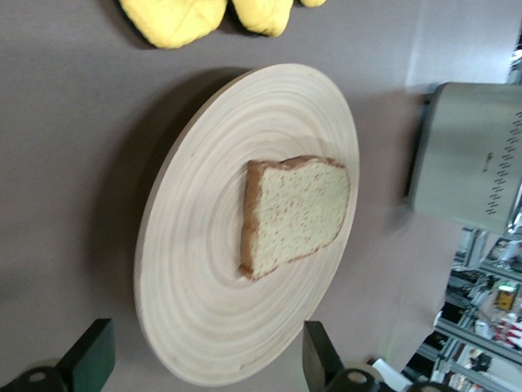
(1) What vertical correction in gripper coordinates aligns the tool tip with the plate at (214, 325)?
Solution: Down 6.0 centimetres
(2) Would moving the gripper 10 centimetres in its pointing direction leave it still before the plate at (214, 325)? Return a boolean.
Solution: True
